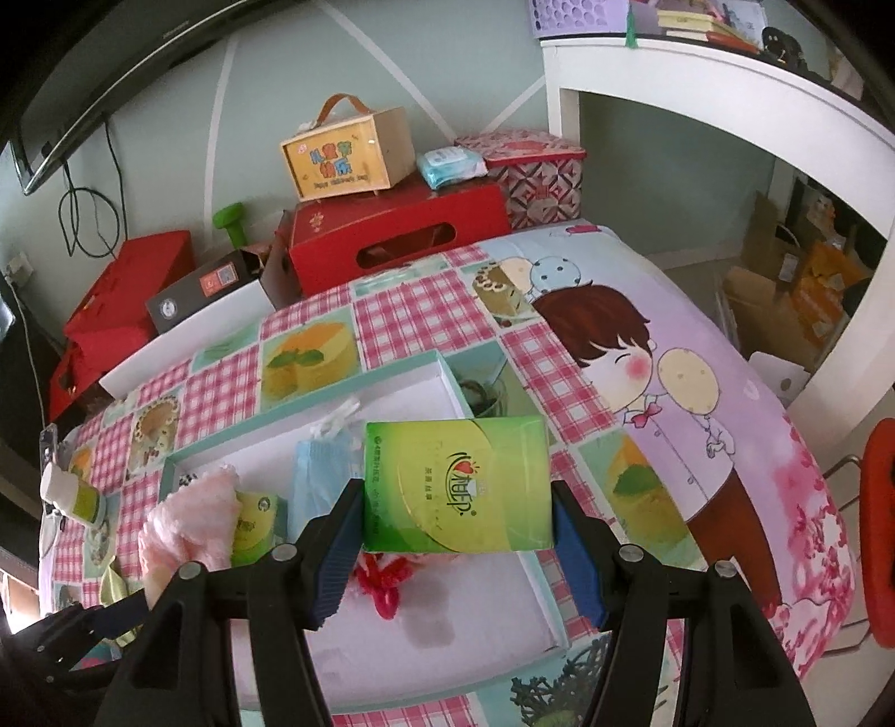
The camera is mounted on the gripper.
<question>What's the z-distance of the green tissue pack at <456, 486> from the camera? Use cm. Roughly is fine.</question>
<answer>11 centimeters</answer>
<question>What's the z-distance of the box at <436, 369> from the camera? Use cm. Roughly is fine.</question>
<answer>28 centimeters</answer>
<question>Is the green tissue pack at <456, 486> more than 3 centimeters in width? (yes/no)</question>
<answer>Yes</answer>
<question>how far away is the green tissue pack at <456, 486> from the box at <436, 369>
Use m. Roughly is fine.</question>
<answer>0.18 meters</answer>
